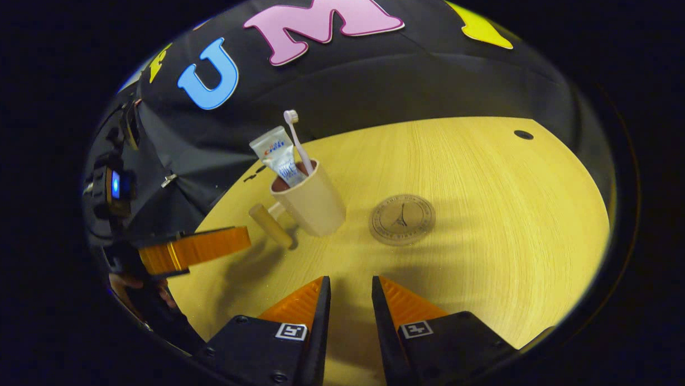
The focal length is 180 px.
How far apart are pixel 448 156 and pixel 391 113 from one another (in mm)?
233

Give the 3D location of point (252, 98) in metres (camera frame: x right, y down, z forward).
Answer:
(-0.279, -0.339, 0.432)

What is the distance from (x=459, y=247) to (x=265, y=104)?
60.6cm

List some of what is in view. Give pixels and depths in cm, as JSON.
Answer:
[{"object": "handle", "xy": [270, 225], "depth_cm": 20.4}]

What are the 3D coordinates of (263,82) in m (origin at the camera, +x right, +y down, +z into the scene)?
(-0.227, -0.364, 0.383)

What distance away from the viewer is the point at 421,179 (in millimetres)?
260

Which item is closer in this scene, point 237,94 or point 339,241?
point 339,241

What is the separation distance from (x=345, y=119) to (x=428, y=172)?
32.3 centimetres

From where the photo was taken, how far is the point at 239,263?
260 mm

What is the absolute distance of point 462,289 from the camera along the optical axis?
0.386 ft

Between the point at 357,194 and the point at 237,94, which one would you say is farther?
the point at 237,94

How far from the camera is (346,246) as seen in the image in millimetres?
218

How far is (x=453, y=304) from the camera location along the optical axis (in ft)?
0.361

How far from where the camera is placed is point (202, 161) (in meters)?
0.619

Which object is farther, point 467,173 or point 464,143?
point 464,143

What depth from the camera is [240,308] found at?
181mm

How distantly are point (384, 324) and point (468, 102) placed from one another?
20.45 inches

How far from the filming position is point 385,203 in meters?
0.250
